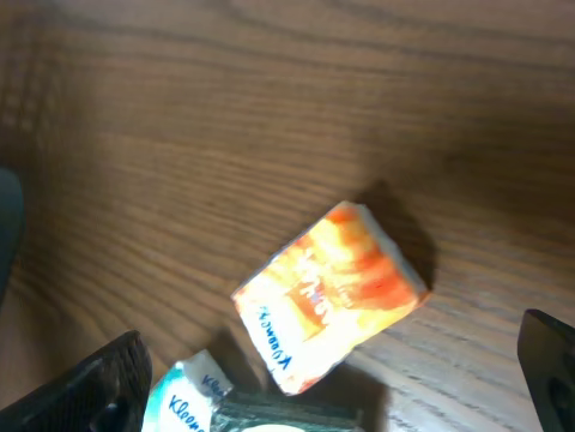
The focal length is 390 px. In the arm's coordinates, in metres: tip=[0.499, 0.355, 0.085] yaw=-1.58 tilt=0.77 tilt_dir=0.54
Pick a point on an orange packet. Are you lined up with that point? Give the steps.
Orange packet: pixel (338, 287)
Going straight down, the gripper lands at: (411, 330)
Gap right in the picture ≈ -0.020 m
Gap up in the picture ≈ 0.018 m
Picture right, in the arm's axes = (cos(yaw), sin(yaw)) = (cos(-1.58), sin(-1.58)) = (-0.009, -1.000)
Picture up, in the arm's axes = (-sin(yaw), cos(yaw)) = (1.000, -0.009)
Move = gap right × picture right + gap up × picture up = -0.020 × (-0.009, -1.000) + 0.018 × (1.000, -0.009) = (0.018, 0.020) m
Target = tip + move = (0.499, 0.355) + (0.018, 0.020) = (0.517, 0.375) m
Length of the move = √(0.018² + 0.020²) = 0.027 m
Lined up (within 0.02 m)? 0.027 ≥ 0.02, so no
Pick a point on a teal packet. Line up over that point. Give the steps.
Teal packet: pixel (194, 385)
Going straight down, the gripper lands at: (411, 330)
Gap right in the picture ≈ -0.099 m
Gap up in the picture ≈ -0.029 m
Picture right, in the arm's axes = (cos(yaw), sin(yaw)) = (cos(-1.58), sin(-1.58)) = (-0.009, -1.000)
Picture up, in the arm's axes = (-sin(yaw), cos(yaw)) = (1.000, -0.009)
Move = gap right × picture right + gap up × picture up = -0.099 × (-0.009, -1.000) + (-0.029) × (1.000, -0.009) = (-0.028, 0.099) m
Target = tip + move = (0.499, 0.355) + (-0.028, 0.099) = (0.471, 0.454) m
Length of the move = √((-0.028)² + 0.099²) = 0.103 m
Lined up to begin with (within 0.02 m)? 0.103 ≥ 0.02, so no
